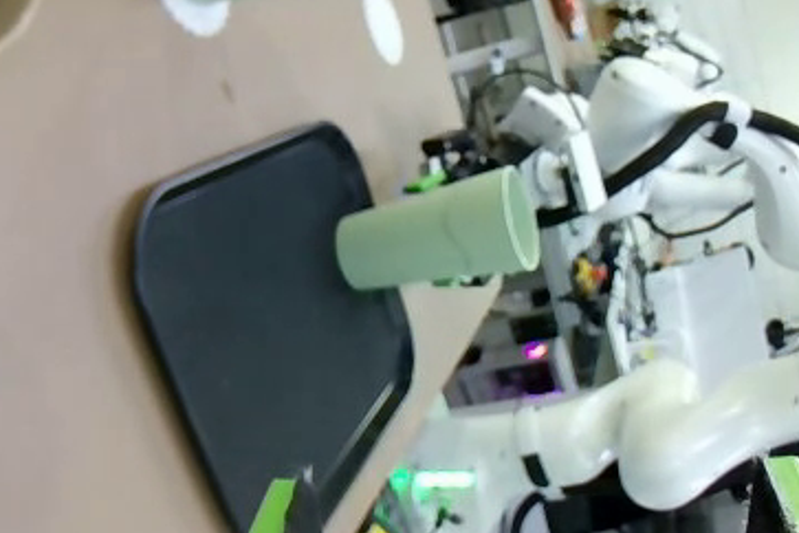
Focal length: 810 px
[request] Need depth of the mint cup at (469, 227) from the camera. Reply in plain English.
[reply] It's roughly 634 millimeters from the lens.
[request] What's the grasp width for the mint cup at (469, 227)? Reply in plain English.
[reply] That'd be about 70 millimeters.
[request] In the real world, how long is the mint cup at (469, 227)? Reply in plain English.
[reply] It's 172 millimeters long.
